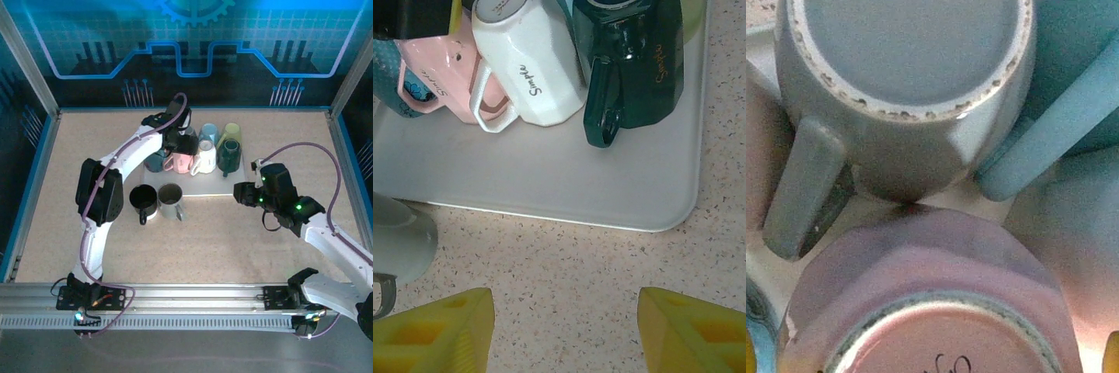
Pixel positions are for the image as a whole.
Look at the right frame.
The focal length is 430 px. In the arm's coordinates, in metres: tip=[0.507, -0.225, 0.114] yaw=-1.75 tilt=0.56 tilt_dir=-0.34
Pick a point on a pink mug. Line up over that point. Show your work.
Pink mug: pixel (933, 273)
Spot straight below the gripper: (927, 352)
Error right in the image ≈ 0.000 m
Error up in the image ≈ 0.018 m
Image right, in the arm's axes = (cos(yaw), sin(yaw)) = (cos(-1.75), sin(-1.75)) = (-0.178, -0.984)
Image up, in the arm's axes = (-sin(yaw), cos(yaw)) = (0.984, -0.178)
Move = error right × image right + error up × image up = 0.000 × (-0.178, -0.984) + 0.018 × (0.984, -0.178) = (0.018, -0.003) m
Goal = tip + move = (0.507, -0.225) + (0.018, -0.003) = (0.525, -0.228) m
Distance to move = √(0.018² + (-0.003)²) = 0.018 m
Lined up to begin with (within 0.02 m)? 0.018 < 0.02, so yes
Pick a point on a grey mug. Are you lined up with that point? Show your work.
Grey mug: pixel (911, 32)
Spot straight below the gripper: (927, 352)
Error right in the image ≈ -0.004 m
Error up in the image ≈ 0.068 m
Image right, in the arm's axes = (cos(yaw), sin(yaw)) = (cos(-1.75), sin(-1.75)) = (-0.178, -0.984)
Image up, in the arm's axes = (-sin(yaw), cos(yaw)) = (0.984, -0.178)
Move = error right × image right + error up × image up = -0.004 × (-0.178, -0.984) + 0.068 × (0.984, -0.178) = (0.068, -0.008) m
Goal = tip + move = (0.507, -0.225) + (0.068, -0.008) = (0.575, -0.233) m
Distance to move = √(0.068² + (-0.008)²) = 0.068 m
Lined up (within 0.02 m)? 0.068 ≥ 0.02, so no
